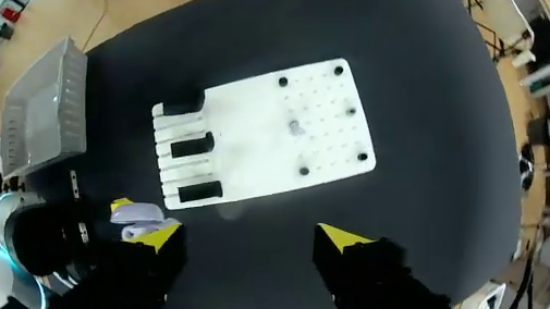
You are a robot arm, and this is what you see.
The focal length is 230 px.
Q: is the board thinner than 0.12 metres across
Write 1 for yes and 0 for no.
A: 0
Q: If you measured straight from the small earbud at (294,123) to the case at (138,212) with a ruler, what would you get in metres?
A: 0.192 metres
Q: Along the viewing direction, how far away is the case in metres?
A: 0.151 metres
